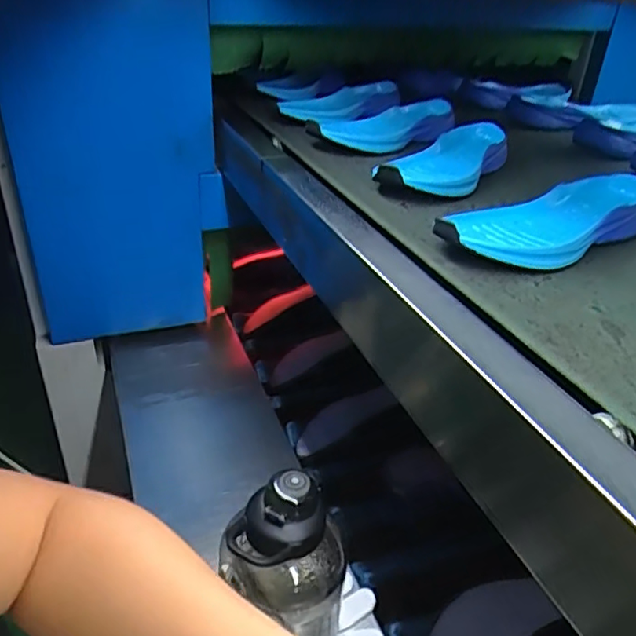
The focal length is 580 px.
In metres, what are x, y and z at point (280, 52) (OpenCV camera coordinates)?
(-0.059, -0.422, 0.923)

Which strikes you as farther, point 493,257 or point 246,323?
point 246,323

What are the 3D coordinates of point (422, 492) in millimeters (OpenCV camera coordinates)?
(144, 240, 797)

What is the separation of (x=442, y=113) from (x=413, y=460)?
52.4cm

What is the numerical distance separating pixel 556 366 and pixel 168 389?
67.5 centimetres

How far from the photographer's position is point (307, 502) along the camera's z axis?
0.535 meters

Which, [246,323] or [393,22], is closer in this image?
[393,22]

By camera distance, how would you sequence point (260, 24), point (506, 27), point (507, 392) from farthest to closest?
point (506, 27) → point (260, 24) → point (507, 392)

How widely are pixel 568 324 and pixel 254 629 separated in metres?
0.324

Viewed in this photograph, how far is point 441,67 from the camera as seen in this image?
1135 millimetres

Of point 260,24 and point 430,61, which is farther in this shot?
point 430,61

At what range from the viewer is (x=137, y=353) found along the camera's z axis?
1001 millimetres

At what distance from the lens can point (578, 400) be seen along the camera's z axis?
382 mm

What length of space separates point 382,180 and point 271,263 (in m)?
0.636

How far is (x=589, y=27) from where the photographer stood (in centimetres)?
113.0

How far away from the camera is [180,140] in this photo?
787mm

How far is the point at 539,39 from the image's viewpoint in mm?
1130

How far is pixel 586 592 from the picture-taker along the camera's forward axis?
0.654 metres

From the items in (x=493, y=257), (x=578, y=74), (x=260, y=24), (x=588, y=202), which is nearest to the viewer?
(x=493, y=257)

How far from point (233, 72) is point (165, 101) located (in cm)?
25.6

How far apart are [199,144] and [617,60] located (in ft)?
2.982

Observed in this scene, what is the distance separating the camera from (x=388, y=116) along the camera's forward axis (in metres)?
0.864

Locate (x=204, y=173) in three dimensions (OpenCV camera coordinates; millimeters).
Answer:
(-174, -221, 893)
